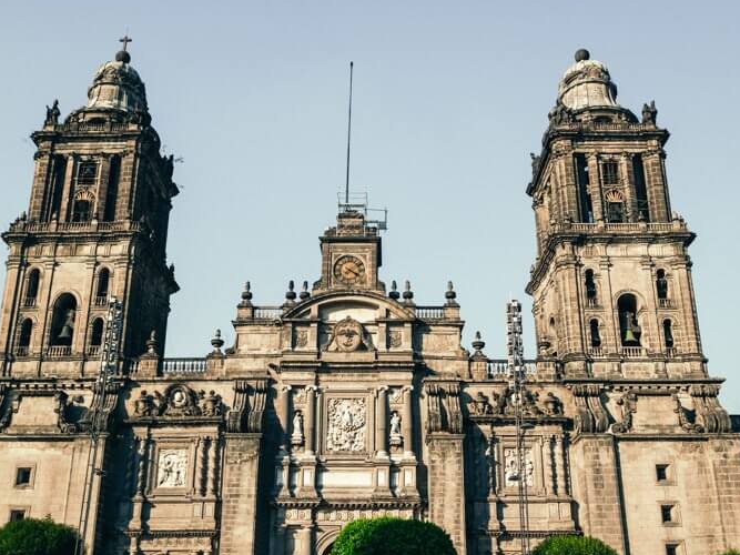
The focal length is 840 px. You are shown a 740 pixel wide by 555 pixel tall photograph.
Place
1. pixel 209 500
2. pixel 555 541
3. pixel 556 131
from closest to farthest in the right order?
pixel 555 541
pixel 209 500
pixel 556 131

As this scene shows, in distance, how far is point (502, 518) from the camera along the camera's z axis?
1482 inches

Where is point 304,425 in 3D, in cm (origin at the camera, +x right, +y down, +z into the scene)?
(-309, 700, 3948)

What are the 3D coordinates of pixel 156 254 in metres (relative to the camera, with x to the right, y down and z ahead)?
(-12.18, -1.29, 48.00)

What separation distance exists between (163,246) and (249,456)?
60.1 feet

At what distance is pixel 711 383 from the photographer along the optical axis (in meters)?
40.1

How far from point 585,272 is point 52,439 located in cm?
2734

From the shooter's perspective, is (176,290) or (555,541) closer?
(555,541)

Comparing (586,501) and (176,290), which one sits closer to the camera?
(586,501)

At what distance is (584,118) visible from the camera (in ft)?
156

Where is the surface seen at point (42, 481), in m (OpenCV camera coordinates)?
(-15.00, 9.34, 38.26)

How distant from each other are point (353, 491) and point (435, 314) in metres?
9.88

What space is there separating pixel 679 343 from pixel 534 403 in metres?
8.05

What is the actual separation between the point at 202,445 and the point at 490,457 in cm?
1345

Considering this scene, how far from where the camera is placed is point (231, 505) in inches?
1445

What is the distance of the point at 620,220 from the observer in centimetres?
4506

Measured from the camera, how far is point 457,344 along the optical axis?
41643mm

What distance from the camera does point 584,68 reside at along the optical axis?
50720 millimetres

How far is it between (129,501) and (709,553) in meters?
26.0

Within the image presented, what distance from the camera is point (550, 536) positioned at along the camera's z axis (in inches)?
1448

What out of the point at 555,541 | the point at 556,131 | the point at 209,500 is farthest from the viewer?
the point at 556,131

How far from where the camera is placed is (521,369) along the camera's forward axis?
31.7 meters

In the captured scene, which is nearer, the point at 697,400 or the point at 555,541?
the point at 555,541
